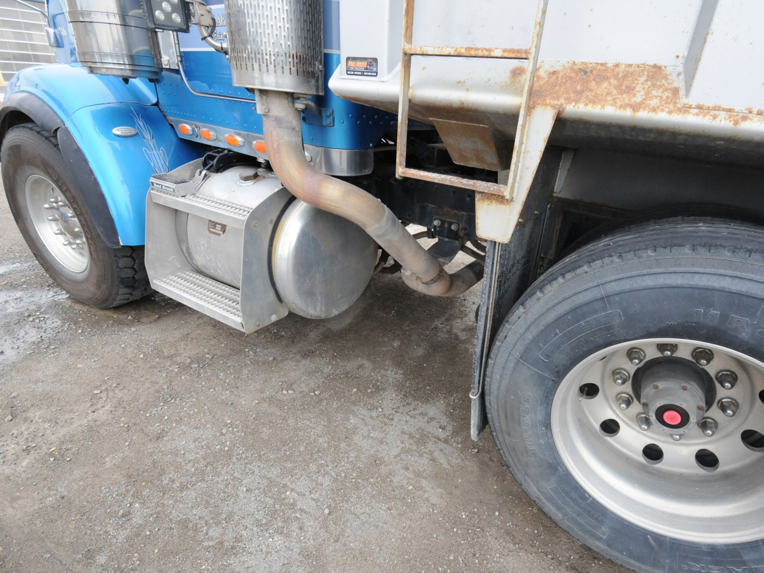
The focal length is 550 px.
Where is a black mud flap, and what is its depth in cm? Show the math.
Position in the image: (509, 277)
Endpoints: (470, 437), (550, 148)
Size in pixels = √((550 − 470)² + (437 − 148)²) = 300 px
Actual size ≈ 82.2 cm
Distance = focal length × actual size / size in pixels = 550 × 82.2 / 300 = 150.7 cm
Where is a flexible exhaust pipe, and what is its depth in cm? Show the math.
Position in the image: (354, 204)
Endpoints: (259, 104), (459, 293)
Size in pixels = √((459 − 259)² + (293 − 104)²) = 275 px
Actual size ≈ 77.8 cm
Distance = focal length × actual size / size in pixels = 550 × 77.8 / 275 = 155.6 cm
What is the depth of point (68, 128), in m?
2.067
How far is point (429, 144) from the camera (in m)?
1.971
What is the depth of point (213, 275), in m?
2.182
